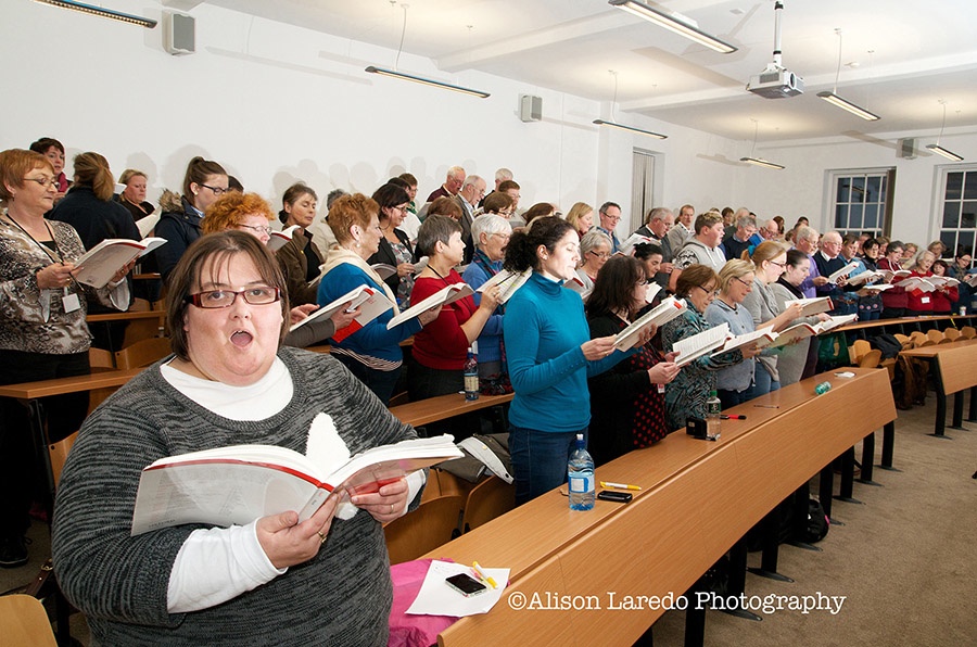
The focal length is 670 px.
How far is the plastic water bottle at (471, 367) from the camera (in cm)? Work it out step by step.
Edges: (473, 342), (472, 400)
Real span ≈ 29.2 cm
Span in the image = sqrt((473 - 472)^2 + (400 - 342)^2) = 58 px
Distance = focal length * real span / span in the image = 670 * 29.2 / 58 = 337.3 cm
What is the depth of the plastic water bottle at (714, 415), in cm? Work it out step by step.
Edges: (714, 389), (712, 440)
Real span ≈ 22.8 cm
Span in the image = sqrt((714 - 712)^2 + (440 - 389)^2) = 51 px
Distance = focal length * real span / span in the image = 670 * 22.8 / 51 = 299.5 cm
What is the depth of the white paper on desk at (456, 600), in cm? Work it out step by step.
Edges: (405, 612), (509, 569)
Real span ≈ 26.4 cm
Span in the image = sqrt((509 - 405)^2 + (612 - 569)^2) = 113 px
Distance = focal length * real span / span in the image = 670 * 26.4 / 113 = 156.5 cm
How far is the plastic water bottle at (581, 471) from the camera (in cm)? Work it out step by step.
Edges: (579, 433), (582, 511)
Real span ≈ 24.6 cm
Span in the image = sqrt((582 - 579)^2 + (511 - 433)^2) = 78 px
Distance = focal length * real span / span in the image = 670 * 24.6 / 78 = 211.3 cm
